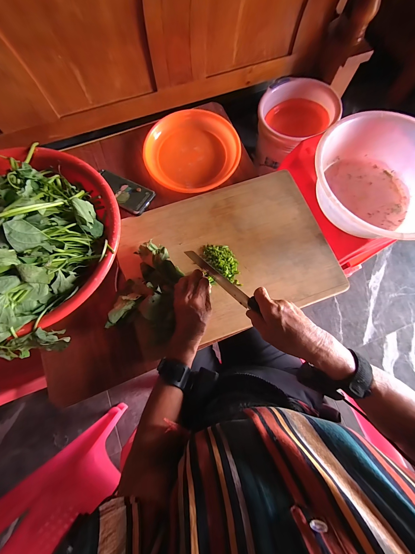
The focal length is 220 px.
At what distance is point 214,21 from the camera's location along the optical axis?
0.652 metres

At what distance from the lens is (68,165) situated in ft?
1.370

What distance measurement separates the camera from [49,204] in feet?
1.150

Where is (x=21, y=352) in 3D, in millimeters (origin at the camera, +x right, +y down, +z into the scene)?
(-303, 122, 356)

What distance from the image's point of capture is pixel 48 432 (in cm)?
74.5

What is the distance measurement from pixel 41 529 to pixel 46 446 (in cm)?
37.2

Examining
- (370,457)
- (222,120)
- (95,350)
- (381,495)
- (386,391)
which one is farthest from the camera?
(222,120)

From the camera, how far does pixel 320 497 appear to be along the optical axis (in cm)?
17.8

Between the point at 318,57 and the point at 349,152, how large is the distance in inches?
27.08

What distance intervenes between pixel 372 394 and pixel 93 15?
976 mm

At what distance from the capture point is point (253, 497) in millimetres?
191

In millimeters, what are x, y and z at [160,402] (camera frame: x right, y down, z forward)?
(-74, 197, 344)

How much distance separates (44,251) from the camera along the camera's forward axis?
0.334 m

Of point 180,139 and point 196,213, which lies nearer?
point 196,213

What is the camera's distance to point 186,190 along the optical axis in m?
0.535

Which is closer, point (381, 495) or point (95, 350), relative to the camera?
point (381, 495)

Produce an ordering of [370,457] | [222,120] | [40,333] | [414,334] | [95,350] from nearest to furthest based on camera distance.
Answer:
1. [370,457]
2. [40,333]
3. [95,350]
4. [222,120]
5. [414,334]

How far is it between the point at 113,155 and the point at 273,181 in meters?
0.406

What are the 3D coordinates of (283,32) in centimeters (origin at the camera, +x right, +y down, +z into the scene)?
(26.3, -84.1, 75.7)

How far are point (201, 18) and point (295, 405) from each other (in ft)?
3.289

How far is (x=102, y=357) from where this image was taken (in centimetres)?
43.1

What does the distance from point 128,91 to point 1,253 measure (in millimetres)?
715
